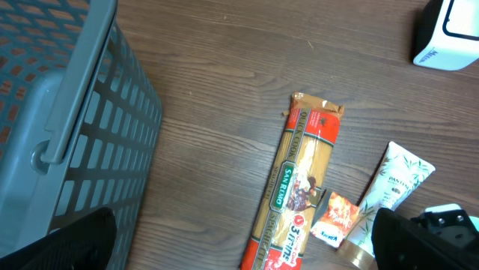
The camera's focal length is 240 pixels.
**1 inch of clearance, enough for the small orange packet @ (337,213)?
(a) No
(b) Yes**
a

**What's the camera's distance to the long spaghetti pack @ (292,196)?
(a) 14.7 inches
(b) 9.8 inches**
a

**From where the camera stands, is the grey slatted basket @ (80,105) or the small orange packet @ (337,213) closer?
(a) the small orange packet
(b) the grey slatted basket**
b

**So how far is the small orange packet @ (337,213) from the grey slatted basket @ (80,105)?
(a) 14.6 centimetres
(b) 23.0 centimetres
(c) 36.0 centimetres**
c

